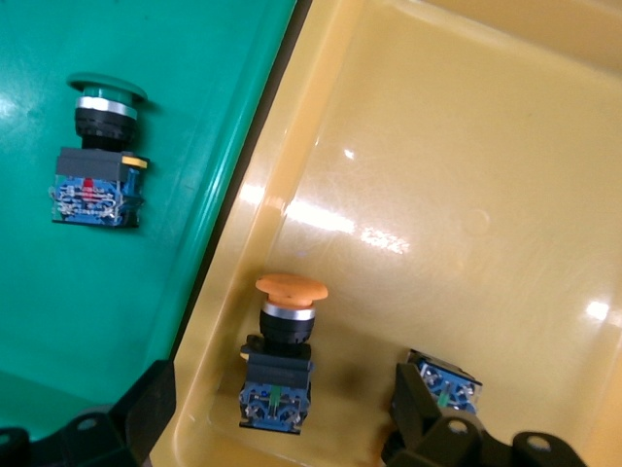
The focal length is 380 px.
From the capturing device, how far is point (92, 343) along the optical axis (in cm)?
21.8

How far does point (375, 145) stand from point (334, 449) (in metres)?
0.182

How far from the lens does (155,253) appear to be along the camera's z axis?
22.0cm

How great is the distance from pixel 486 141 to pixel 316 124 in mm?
103

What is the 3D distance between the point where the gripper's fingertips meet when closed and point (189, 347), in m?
0.062

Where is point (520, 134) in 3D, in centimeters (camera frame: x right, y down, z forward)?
(12.5, -6.1, 22.5)

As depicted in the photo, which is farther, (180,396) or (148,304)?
(148,304)

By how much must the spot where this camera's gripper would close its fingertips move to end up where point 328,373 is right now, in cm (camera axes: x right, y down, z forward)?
(1.9, 2.2, 5.8)

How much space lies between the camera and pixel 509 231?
22.4cm

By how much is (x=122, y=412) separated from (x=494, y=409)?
20.5 centimetres

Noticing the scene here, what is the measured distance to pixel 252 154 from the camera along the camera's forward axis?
20.5cm

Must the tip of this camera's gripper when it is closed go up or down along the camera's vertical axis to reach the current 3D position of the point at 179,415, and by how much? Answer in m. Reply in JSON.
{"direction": "down", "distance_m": 0.034}

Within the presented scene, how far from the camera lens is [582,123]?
226mm

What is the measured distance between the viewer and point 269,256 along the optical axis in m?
0.221

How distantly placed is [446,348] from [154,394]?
0.538ft

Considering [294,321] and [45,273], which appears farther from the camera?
[45,273]

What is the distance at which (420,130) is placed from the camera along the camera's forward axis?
22.4cm

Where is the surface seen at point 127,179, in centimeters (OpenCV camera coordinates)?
(-10.0, -3.0, 20.1)

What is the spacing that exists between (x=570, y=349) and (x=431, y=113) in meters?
0.165

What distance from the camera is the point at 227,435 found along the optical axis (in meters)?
0.219

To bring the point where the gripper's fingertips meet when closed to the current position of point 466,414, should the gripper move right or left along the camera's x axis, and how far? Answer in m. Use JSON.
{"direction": "right", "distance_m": 0.056}

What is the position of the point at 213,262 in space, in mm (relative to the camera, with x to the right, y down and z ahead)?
(-52, 14, 194)

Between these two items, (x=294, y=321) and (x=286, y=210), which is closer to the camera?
(x=294, y=321)

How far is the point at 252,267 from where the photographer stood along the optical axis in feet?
0.684

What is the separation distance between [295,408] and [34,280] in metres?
0.168
